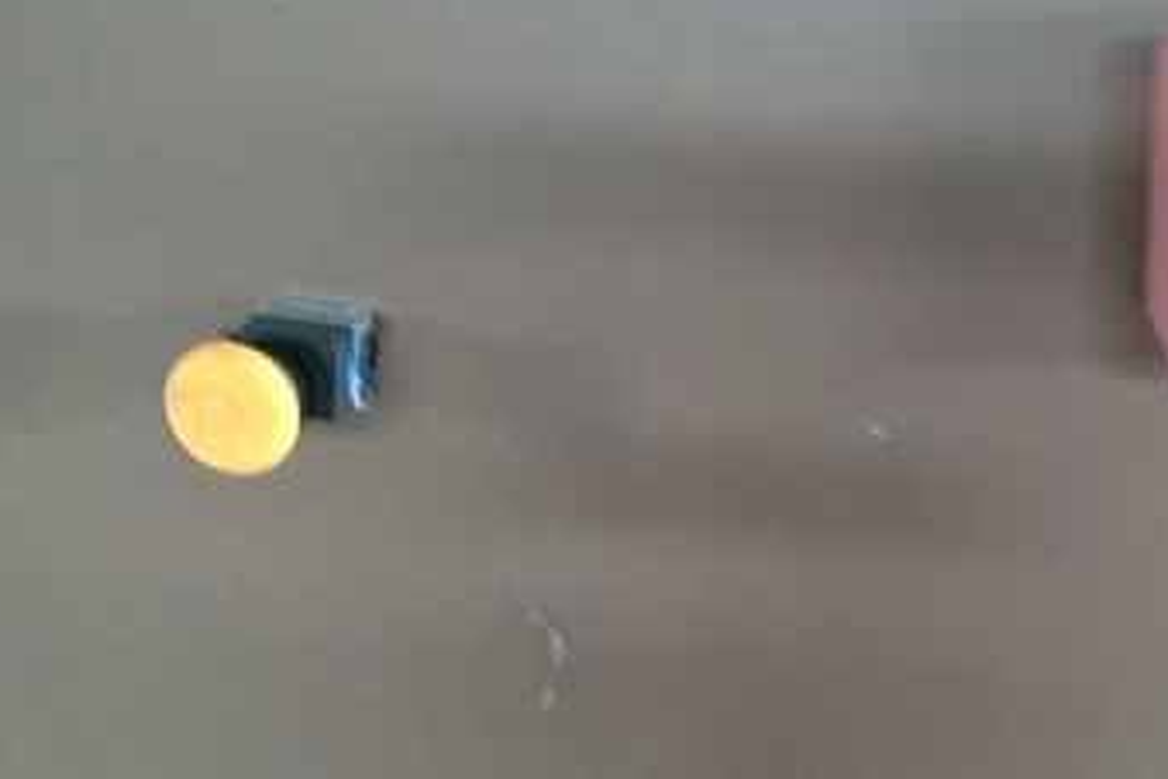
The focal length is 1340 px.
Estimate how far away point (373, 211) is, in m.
0.44
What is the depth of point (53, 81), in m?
0.43
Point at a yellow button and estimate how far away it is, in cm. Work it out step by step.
Position in the image: (229, 394)
Endpoints: (167, 408), (301, 408)
Span in pixels = 301 - 167 = 134 px
True span ≈ 4.0 cm
Distance = focal length * true span / span in pixels = 1340 * 4.0 / 134 = 40.0 cm
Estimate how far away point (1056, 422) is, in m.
0.46
